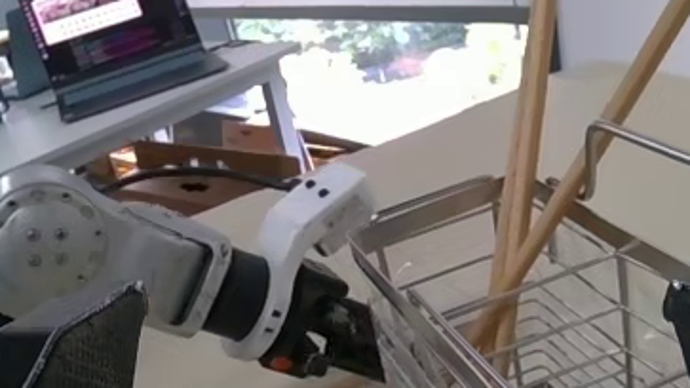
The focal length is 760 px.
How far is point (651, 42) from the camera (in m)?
0.265
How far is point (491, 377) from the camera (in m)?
0.211
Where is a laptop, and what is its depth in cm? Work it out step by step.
Position in the image: (116, 35)
Edge pixels: (43, 60), (189, 10)
Size in the image = √((189 − 43)² + (60 − 10)²) = 154 px
Physical size ≈ 30.0 cm
Distance = focal length × physical size / size in the image = 760 × 30.0 / 154 = 148.1 cm
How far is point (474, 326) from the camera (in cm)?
31.2
